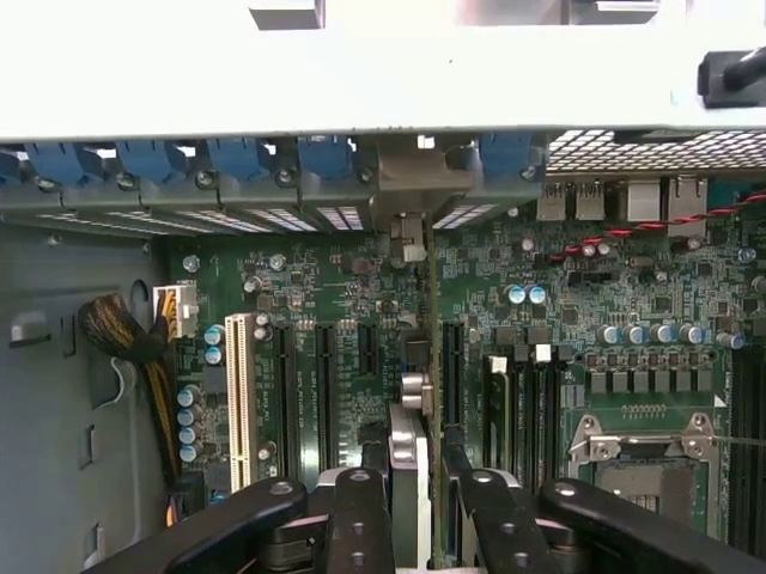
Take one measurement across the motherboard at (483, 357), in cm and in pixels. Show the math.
Actual span ≈ 26.8 cm
Endpoints: (191, 338), (733, 374)
Span in pixels = √((733 − 191)² + (374 − 338)²) = 543 px
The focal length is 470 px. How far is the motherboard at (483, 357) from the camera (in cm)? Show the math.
Depth = focal length × actual span ÷ span in pixels = 470 × 26.8 ÷ 543 = 23.2 cm
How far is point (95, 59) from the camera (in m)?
0.076
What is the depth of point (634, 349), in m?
0.230
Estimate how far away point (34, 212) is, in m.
0.125
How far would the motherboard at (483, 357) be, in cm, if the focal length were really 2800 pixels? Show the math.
Depth = focal length × actual span ÷ span in pixels = 2800 × 26.8 ÷ 543 = 138.2 cm
